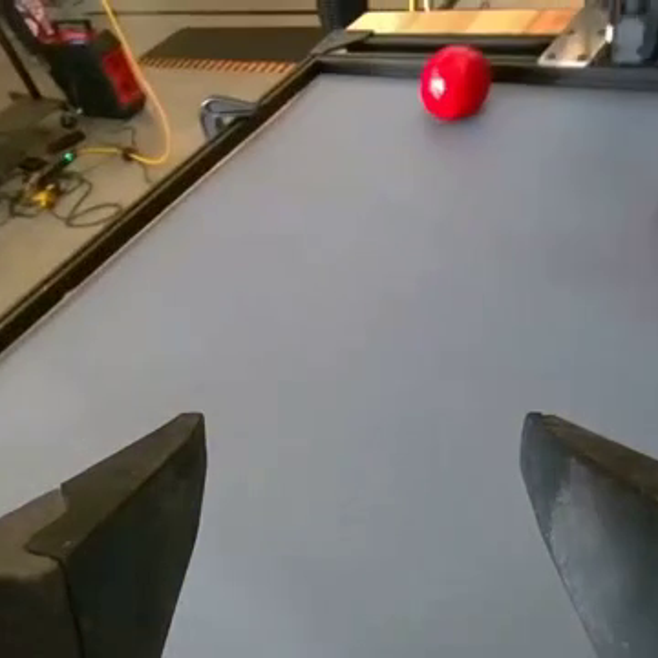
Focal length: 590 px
### With the camera held level facing south, which way from centre lies the round glossy red toy fruit seen at (456, 74), west or east?
west

### With the gripper at the image centre, which of its sides is more likely to bump the round glossy red toy fruit seen at (456, 74), right or left?
right

